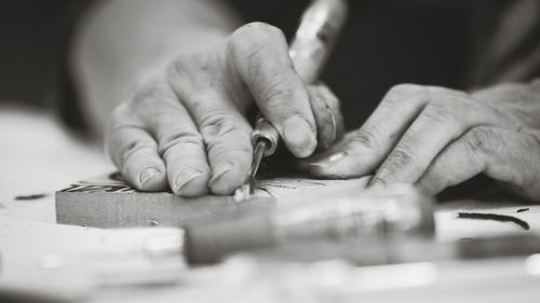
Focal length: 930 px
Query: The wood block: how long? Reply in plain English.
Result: 13 centimetres end to end.
